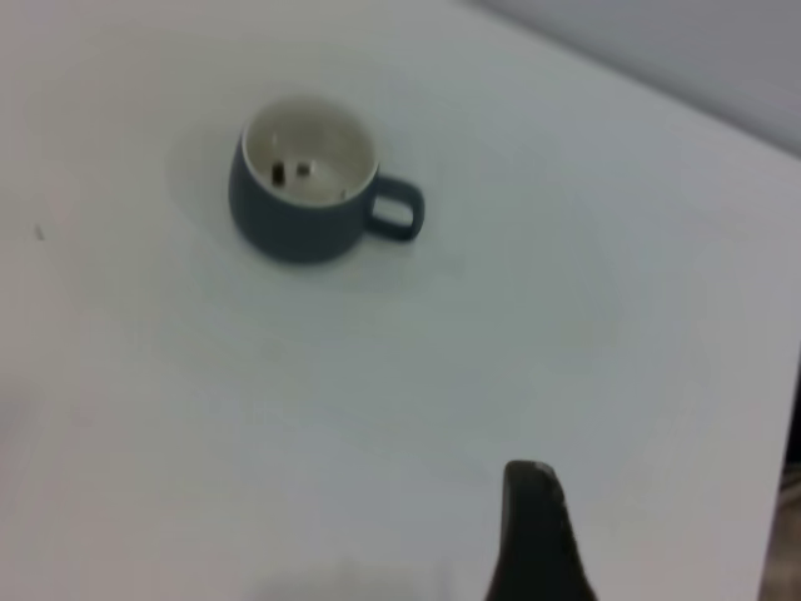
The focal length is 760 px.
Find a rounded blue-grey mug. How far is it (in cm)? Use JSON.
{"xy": [307, 182], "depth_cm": 51.0}
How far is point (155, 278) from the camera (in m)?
0.488
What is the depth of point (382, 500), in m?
0.466
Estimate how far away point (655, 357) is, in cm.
54.2
